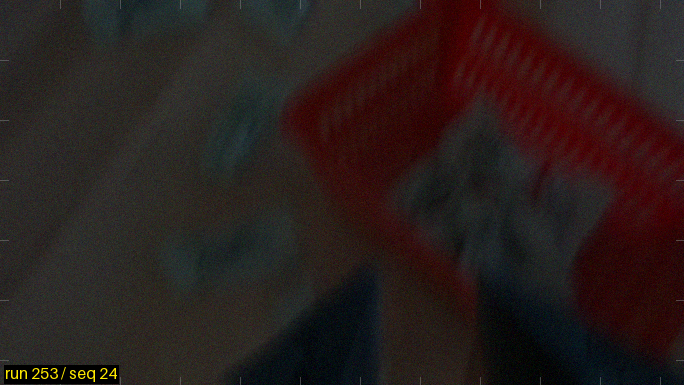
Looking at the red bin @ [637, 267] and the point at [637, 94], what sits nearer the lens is the red bin @ [637, 267].
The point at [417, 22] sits twenty-one centimetres from the camera.
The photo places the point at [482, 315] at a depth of ten centimetres.
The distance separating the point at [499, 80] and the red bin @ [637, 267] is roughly eleven centimetres.
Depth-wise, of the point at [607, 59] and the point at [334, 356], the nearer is the point at [334, 356].
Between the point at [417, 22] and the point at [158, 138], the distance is thirteen centimetres.
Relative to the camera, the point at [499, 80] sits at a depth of twenty-three centimetres.
